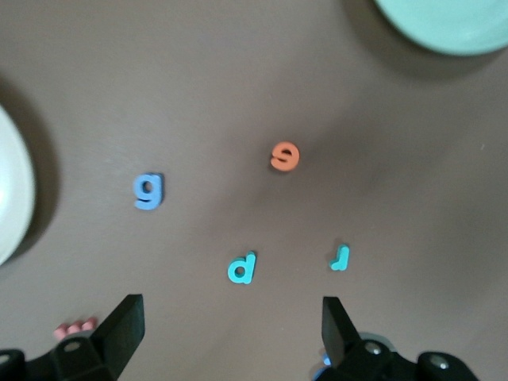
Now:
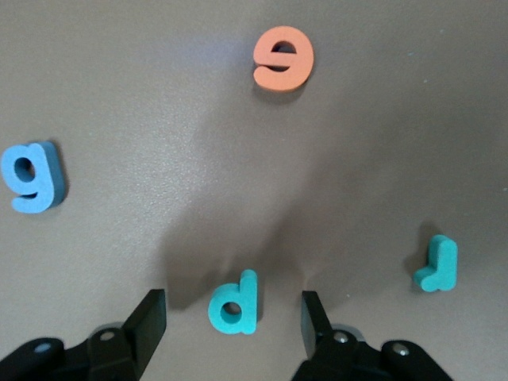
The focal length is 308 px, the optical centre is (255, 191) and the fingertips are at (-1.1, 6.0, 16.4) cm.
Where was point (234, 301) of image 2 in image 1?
[242, 266]
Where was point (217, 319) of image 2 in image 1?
[231, 274]
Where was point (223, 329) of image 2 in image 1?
[234, 280]
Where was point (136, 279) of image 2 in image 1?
[190, 249]
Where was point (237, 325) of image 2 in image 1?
[242, 279]
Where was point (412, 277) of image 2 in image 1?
[328, 263]
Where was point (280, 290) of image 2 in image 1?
[265, 263]
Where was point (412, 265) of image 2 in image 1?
[328, 257]
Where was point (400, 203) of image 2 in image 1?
[327, 227]
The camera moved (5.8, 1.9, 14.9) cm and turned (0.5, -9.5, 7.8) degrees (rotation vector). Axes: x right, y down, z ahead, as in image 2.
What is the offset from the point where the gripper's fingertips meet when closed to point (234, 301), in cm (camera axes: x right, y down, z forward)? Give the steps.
Match in image 1: (242, 266)
Lens distortion: small
Corrected for the turn = (242, 266) rotated by (-0.5, 9.5, -7.8) degrees = (304, 267)
Disparity in x = 304 - 234 = 70 px
Pixels from centre = 304 - 255 = 49 px
Depth = (focal length · move right - pixels from centre · move ahead) / disparity = (308 · 5.8 - 49 · 14.9) / 70 = (1786.4 - 730.1) / 70 = 1056.3 / 70 = 15.1 cm
Right of the camera = (x - centre x) · depth / focal length = (234 - 255) · 15.1 / 308 = -1.0 cm
Down from the camera = (y - centre y) · depth / focal length = (301 - 191) · 15.1 / 308 = 5.4 cm
From the fingertips = (right, down, depth) - fingertips = (-1.0, 5.4, 15.1) - (-1.1, 6.0, 16.4) = (0.1, -0.6, -1.3) cm
Between the fingers? yes
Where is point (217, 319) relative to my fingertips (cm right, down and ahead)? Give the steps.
Match in image 1: (231, 274)
Lens distortion: small
Corrected for the turn = (231, 274) rotated by (-0.5, 9.5, -7.8) degrees = (294, 276)
Disparity in x = 294 - 217 = 77 px
Pixels from centre = 294 - 255 = 39 px
Depth = (focal length · move right - pixels from centre · move ahead) / disparity = (308 · 5.8 - 39 · 14.9) / 77 = (1786.4 - 581.1) / 77 = 1205.3 / 77 = 15.7 cm
Right of the camera = (x - centre x) · depth / focal length = (217 - 255) · 15.7 / 308 = -1.9 cm
Down from the camera = (y - centre y) · depth / focal length = (319 - 191) · 15.7 / 308 = 6.5 cm
From the fingertips = (right, down, depth) - fingertips = (-1.9, 6.5, 15.7) - (-1.1, 6.0, 16.4) = (-0.8, 0.5, -0.7) cm
Between the fingers? yes
